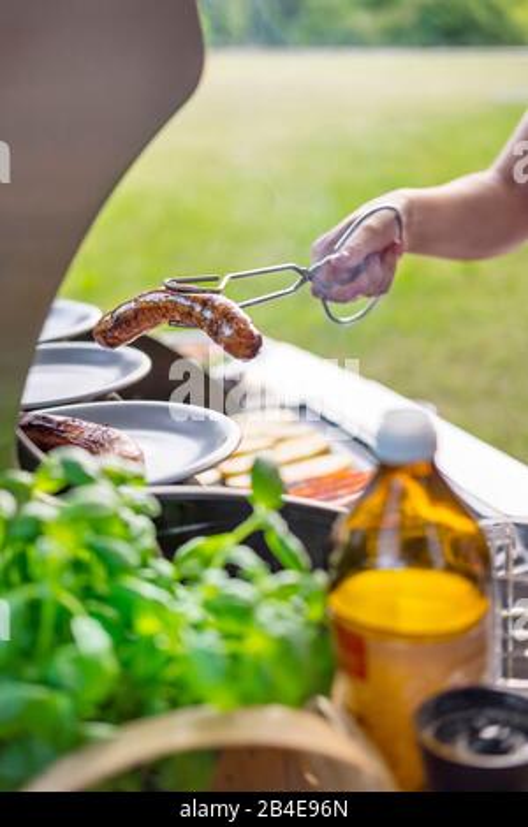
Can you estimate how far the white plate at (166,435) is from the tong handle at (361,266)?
A straight line from the tong handle at (361,266) to the white plate at (166,435) would be 1.2 ft long.
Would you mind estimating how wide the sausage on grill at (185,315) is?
Width-wise, the sausage on grill at (185,315) comes in at 0.1 ft.
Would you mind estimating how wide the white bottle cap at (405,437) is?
A gripper closing on the white bottle cap at (405,437) needs an opening of about 0.1 ft.
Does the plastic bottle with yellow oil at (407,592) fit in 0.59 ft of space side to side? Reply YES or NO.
YES
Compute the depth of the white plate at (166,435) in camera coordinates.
The white plate at (166,435) is at a depth of 6.0 ft.
